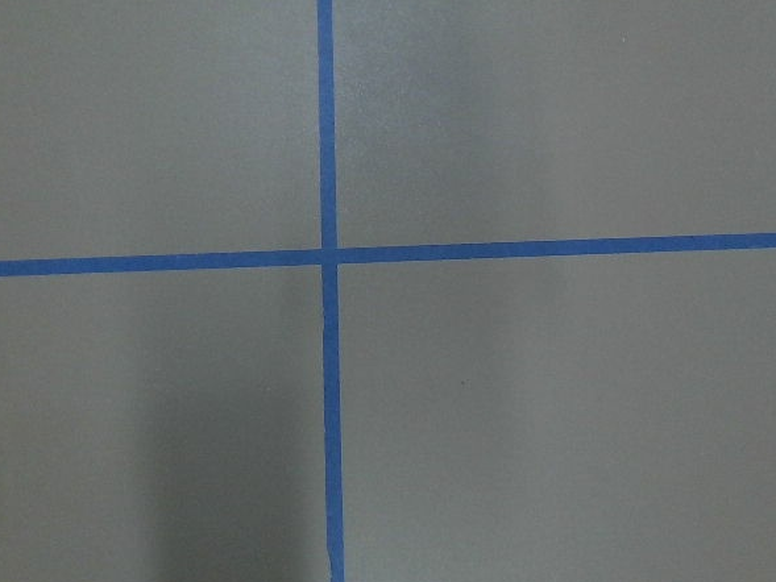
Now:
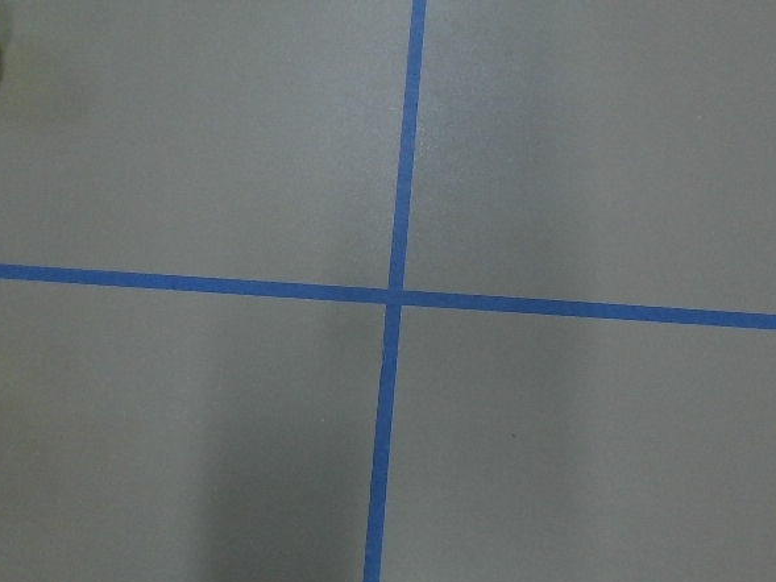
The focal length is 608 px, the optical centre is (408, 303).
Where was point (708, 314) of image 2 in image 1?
[645, 241]
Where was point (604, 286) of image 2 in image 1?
[540, 223]
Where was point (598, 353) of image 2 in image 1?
[540, 292]
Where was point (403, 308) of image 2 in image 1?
[340, 267]
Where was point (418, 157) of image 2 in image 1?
[339, 107]
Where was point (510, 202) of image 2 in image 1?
[438, 146]
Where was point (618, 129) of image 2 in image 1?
[542, 59]
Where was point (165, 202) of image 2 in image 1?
[75, 180]
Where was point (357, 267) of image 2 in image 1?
[287, 230]
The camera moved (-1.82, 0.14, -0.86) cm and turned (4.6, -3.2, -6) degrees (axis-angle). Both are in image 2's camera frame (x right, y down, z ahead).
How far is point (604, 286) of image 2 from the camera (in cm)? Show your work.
In image 1: (540, 223)
Lens distortion: small
Without the rotation = (540, 223) rotated by (-4.6, 3.2, 6) degrees = (580, 287)
Disparity in x = 580 - 604 = -24 px
Pixels from centre = 580 - 408 = 172 px
Depth = (focal length * move right - pixels from centre * move ahead) / disparity = (608 * (-1.82) - 172 * (-0.86)) / (-24) = (-1106.56 - (-147.92)) / (-24) = -958.64 / (-24) = 39.9 cm
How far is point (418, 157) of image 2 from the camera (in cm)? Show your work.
In image 1: (339, 107)
Lens distortion: small
Without the rotation = (339, 107) rotated by (-4.6, 3.2, 6) degrees = (392, 156)
Disparity in x = 392 - 418 = -26 px
Pixels from centre = 392 - 408 = -16 px
Depth = (focal length * move right - pixels from centre * move ahead) / disparity = (608 * (-1.82) - (-16) * (-0.86)) / (-26) = (-1106.56 - 13.76) / (-26) = -1120.32 / (-26) = 43.1 cm
